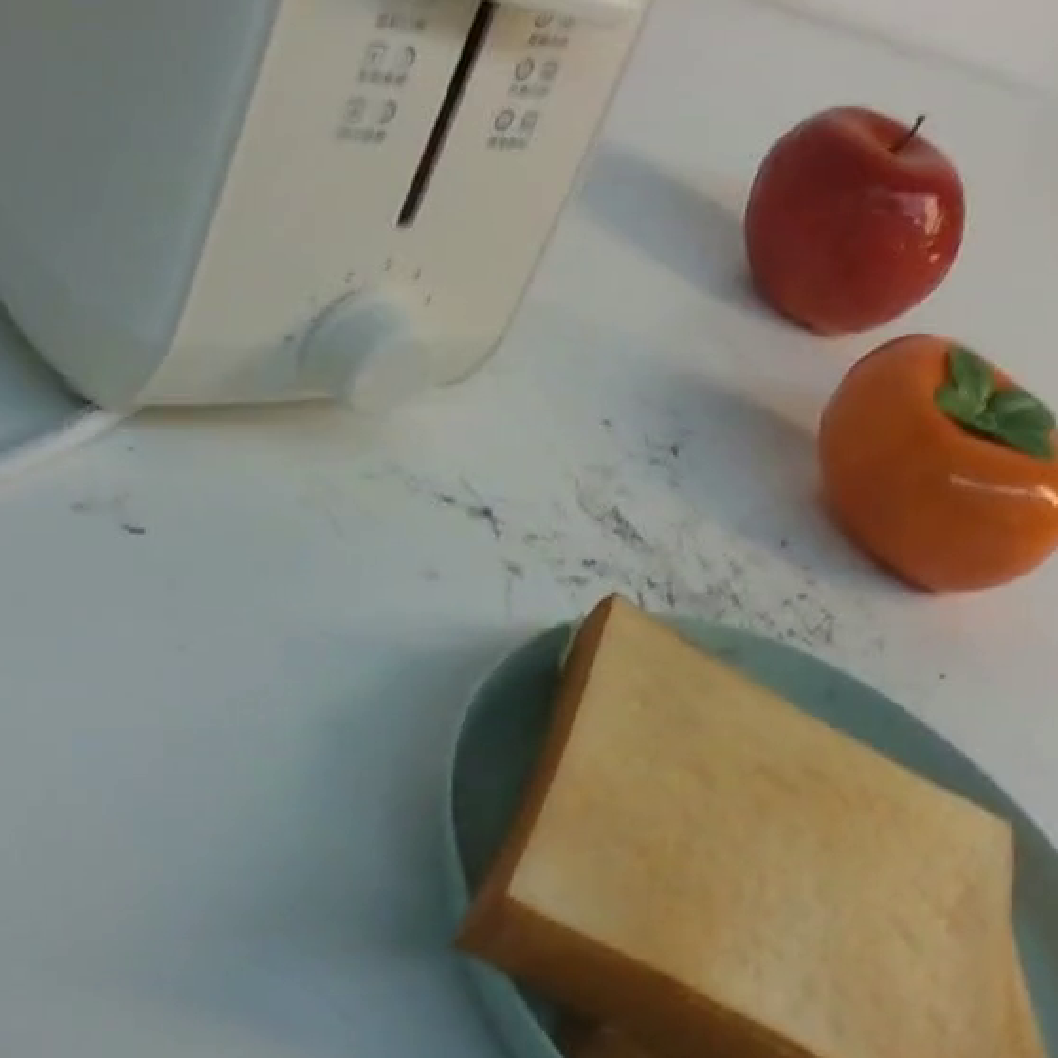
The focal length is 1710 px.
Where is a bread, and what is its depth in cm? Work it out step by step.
Location: (747, 888)
Edge pixels: (534, 773), (1016, 1026)
Size in the image = √((1016 − 534)² + (1026 − 773)²) = 544 px
True size ≈ 11.5 cm
Depth = focal length × true size / size in the image = 1710 × 11.5 / 544 = 36.1 cm
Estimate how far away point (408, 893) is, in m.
0.35
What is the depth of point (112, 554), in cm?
37.2
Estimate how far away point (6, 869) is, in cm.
30.3
